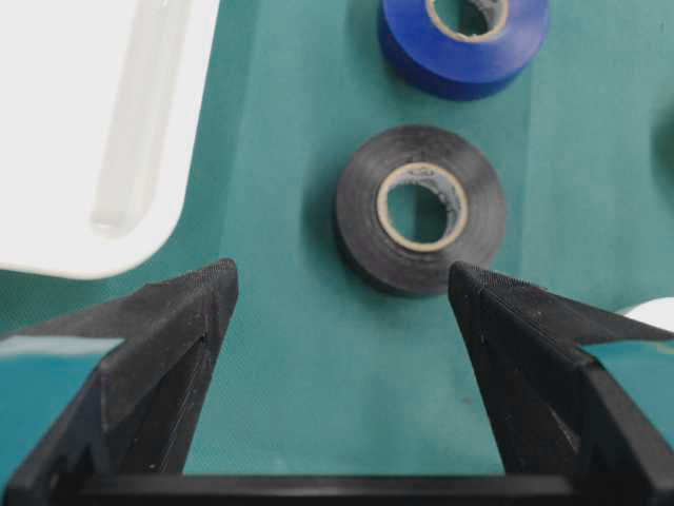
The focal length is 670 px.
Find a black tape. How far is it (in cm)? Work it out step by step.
Location: (421, 270)
Opposite edges: (420, 125), (420, 295)
Size in pixels = 295 − 125 = 170 px
Real size ≈ 7.1 cm
Depth = focal length × real size / size in pixels = 670 × 7.1 / 170 = 28.0 cm
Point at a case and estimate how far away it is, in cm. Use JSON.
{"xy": [84, 127], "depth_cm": 27.6}
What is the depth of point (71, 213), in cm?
26.8
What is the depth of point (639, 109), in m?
0.315
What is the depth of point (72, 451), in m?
0.088
